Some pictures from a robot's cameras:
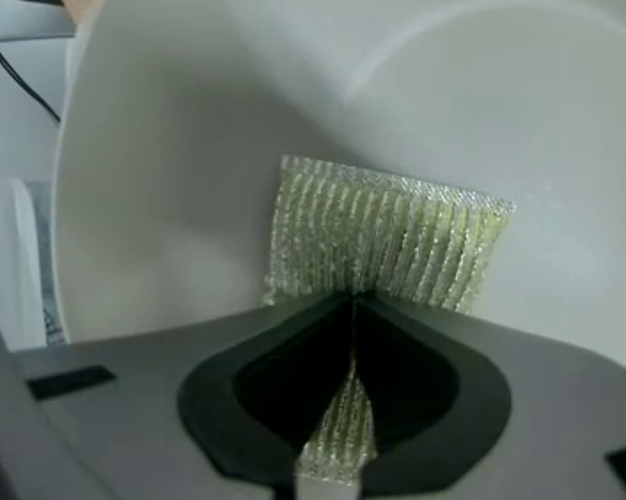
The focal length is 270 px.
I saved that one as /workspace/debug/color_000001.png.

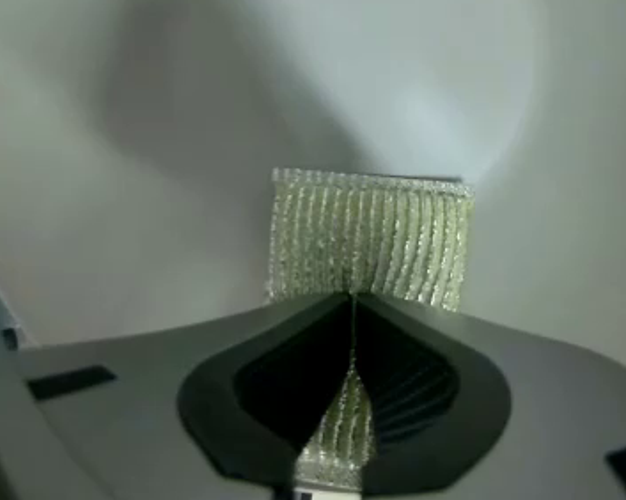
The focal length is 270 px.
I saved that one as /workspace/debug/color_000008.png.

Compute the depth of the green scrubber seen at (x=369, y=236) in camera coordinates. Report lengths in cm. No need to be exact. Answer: 12 centimetres.
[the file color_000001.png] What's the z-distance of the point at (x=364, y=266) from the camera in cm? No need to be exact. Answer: 12 centimetres.
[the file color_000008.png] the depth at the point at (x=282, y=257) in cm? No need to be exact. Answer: 13 centimetres.
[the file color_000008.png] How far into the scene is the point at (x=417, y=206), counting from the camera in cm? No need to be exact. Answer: 11 centimetres.
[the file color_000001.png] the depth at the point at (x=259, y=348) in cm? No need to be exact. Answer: 8 centimetres.
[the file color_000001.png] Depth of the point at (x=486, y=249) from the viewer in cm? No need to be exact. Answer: 11 centimetres.
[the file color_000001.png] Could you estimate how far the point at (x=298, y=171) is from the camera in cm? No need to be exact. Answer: 12 centimetres.
